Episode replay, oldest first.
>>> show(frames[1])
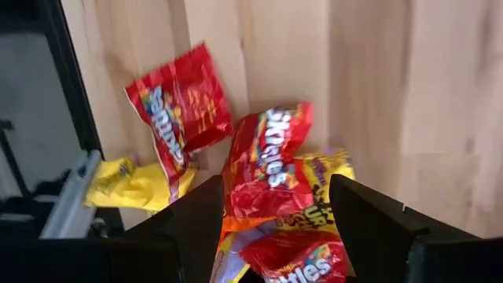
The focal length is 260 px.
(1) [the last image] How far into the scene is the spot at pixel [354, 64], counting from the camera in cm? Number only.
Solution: 15.0
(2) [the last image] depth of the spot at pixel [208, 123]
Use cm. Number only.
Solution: 16.8
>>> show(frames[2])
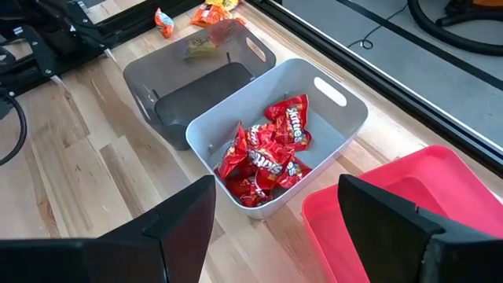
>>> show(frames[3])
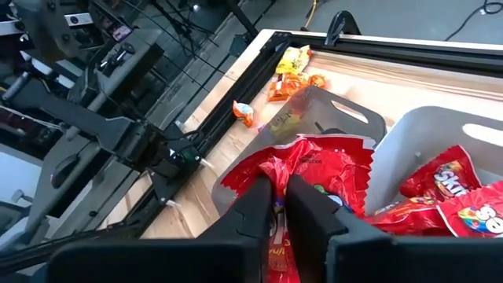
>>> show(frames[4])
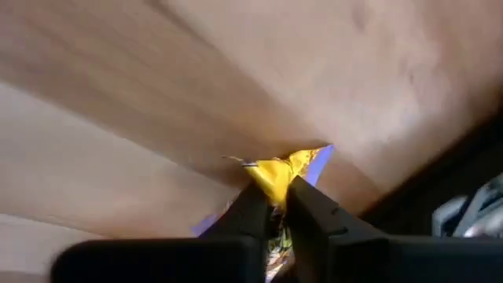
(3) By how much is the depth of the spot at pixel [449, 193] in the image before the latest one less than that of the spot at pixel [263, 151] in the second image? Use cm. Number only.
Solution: 7.9
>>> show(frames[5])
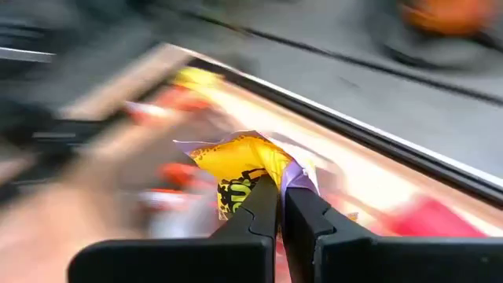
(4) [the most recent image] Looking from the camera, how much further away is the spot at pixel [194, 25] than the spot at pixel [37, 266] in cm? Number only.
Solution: 255.0
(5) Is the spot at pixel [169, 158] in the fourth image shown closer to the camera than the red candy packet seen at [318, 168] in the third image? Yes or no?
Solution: Yes
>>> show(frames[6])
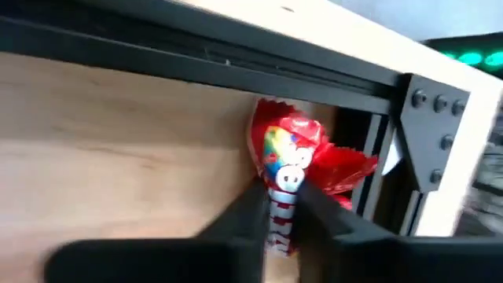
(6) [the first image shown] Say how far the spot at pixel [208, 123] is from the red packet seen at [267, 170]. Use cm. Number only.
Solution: 5.1
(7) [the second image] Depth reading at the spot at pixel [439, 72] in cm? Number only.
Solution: 153.0
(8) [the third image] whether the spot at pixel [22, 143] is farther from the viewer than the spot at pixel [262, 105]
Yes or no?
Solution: Yes
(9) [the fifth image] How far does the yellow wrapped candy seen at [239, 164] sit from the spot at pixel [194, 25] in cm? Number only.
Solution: 320.2
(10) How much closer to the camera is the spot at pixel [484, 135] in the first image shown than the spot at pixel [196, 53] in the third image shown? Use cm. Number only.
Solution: 326.6
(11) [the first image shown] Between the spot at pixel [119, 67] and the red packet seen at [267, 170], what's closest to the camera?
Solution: red packet seen at [267, 170]
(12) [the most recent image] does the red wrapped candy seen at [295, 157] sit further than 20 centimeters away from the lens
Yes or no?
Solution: No
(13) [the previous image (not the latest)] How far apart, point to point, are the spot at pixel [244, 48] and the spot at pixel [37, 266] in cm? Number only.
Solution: 228.3
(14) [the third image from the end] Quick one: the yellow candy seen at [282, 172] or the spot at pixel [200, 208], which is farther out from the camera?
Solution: spot at pixel [200, 208]
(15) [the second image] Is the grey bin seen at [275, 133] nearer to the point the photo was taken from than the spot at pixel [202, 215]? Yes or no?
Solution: No
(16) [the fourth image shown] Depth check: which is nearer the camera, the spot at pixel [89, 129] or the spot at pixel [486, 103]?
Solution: spot at pixel [89, 129]
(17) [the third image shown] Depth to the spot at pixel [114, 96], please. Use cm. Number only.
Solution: 82.5
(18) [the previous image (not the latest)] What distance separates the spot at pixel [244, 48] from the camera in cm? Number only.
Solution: 239.0
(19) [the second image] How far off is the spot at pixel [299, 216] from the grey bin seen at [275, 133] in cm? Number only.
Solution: 11.9
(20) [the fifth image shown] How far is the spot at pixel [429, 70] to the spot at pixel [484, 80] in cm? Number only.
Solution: 30.5
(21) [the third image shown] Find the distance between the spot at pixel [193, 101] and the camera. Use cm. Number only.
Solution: 278.2
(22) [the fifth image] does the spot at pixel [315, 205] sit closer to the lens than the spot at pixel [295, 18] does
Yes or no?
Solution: Yes
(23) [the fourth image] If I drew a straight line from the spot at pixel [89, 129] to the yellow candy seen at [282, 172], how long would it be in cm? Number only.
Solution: 6.6
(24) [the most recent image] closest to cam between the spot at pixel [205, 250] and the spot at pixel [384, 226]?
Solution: spot at pixel [205, 250]
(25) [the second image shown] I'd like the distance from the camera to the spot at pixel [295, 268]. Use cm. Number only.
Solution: 29.6
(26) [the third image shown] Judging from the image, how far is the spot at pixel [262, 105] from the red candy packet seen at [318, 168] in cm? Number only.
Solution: 39.0
